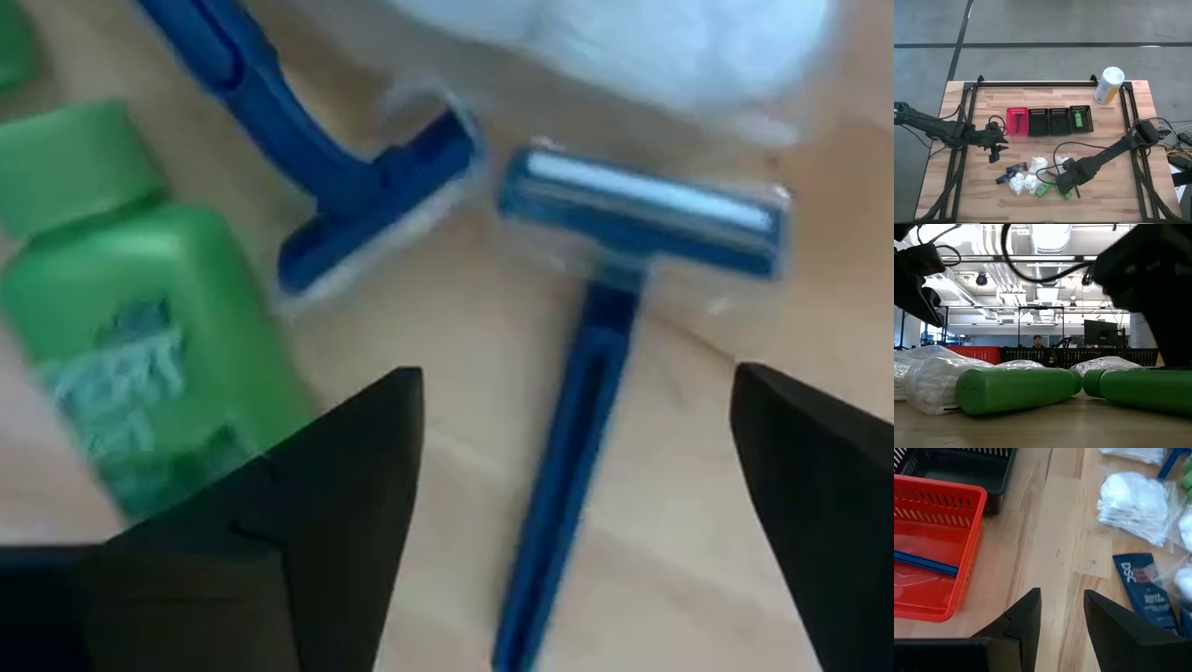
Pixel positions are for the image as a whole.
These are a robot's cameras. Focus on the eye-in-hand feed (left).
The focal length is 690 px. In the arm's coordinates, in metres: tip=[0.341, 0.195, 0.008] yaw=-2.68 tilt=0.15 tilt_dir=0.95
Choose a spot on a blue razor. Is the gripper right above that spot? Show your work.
Blue razor: pixel (593, 332)
Where the gripper would land: (598, 362)
Error right in the picture ≈ -0.001 m
Error up in the picture ≈ 0.006 m
Picture right, in the arm's axes = (cos(yaw), sin(yaw)) = (cos(-2.68), sin(-2.68)) = (-0.895, -0.445)
Picture up, in the arm's axes = (-sin(yaw), cos(yaw)) = (0.445, -0.895)
Move = error right × picture right + error up × picture up = -0.001 × (-0.895, -0.445) + 0.006 × (0.445, -0.895) = (0.004, -0.005) m
Target = tip + move = (0.341, 0.195) + (0.004, -0.005) = (0.345, 0.190) m
Distance to move = √(0.004² + (-0.005)²) = 0.006 m
Lined up (within 0.02 m)? 0.006 < 0.02, so yes
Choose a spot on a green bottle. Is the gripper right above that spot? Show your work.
Green bottle: pixel (149, 367)
Where the gripper would land: (598, 362)
Error right in the picture ≈ -0.064 m
Error up in the picture ≈ 0.011 m
Picture right, in the arm's axes = (cos(yaw), sin(yaw)) = (cos(-2.68), sin(-2.68)) = (-0.895, -0.445)
Picture up, in the arm's axes = (-sin(yaw), cos(yaw)) = (0.445, -0.895)
Move = error right × picture right + error up × picture up = -0.064 × (-0.895, -0.445) + 0.011 × (0.445, -0.895) = (0.062, 0.019) m
Target = tip + move = (0.341, 0.195) + (0.062, 0.019) = (0.403, 0.214) m
Distance to move = √(0.062² + 0.019²) = 0.065 m
Lined up (within 0.02 m)? 0.065 ≥ 0.02, so no
